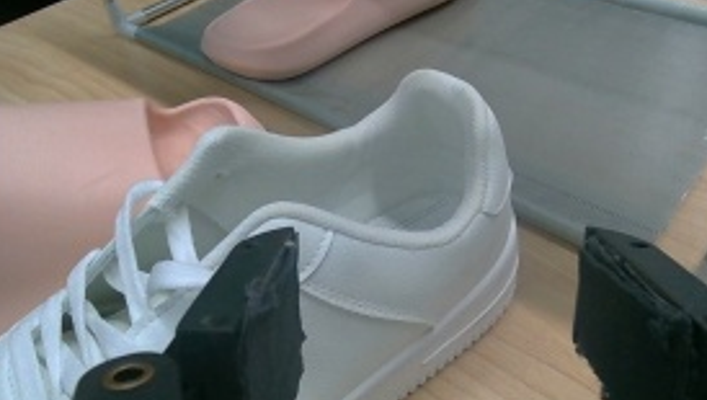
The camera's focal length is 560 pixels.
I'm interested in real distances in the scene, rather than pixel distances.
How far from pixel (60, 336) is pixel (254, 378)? About 13.0 centimetres.
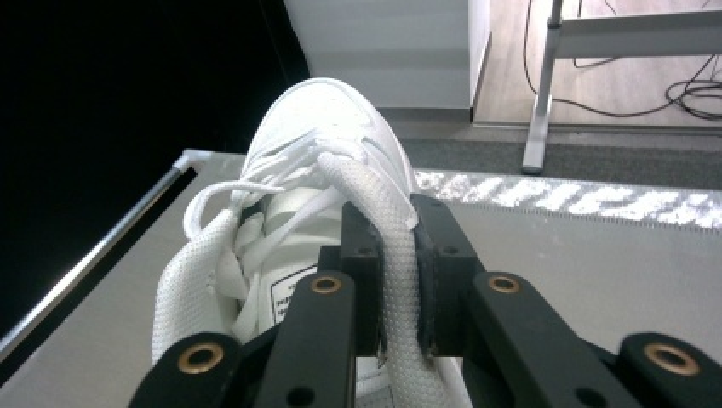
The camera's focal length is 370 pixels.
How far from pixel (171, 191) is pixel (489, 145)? About 142.2 centimetres.
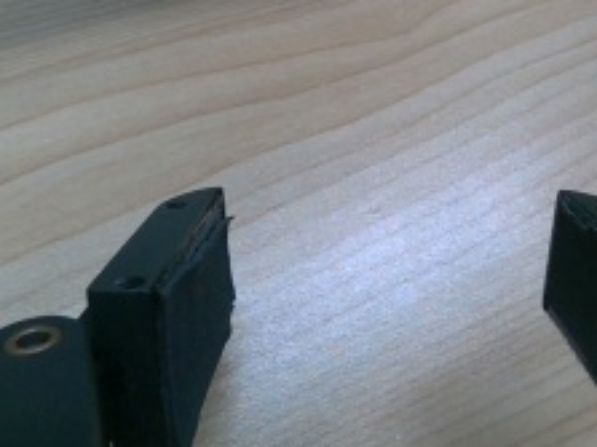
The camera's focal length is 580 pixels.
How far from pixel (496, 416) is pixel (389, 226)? About 5.0 centimetres.
